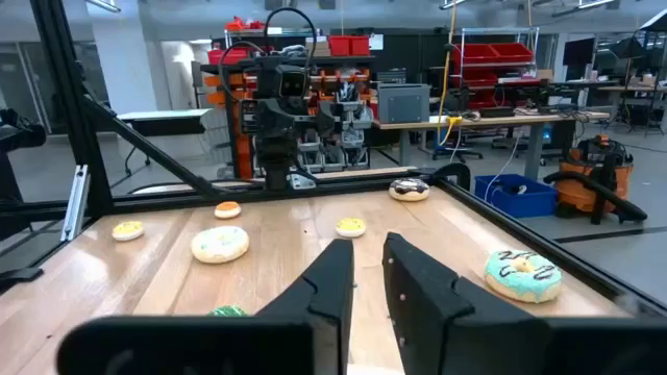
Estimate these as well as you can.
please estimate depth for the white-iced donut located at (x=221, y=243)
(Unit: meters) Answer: About 0.472 m.
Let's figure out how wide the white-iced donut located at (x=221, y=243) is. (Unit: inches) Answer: 3.1 in
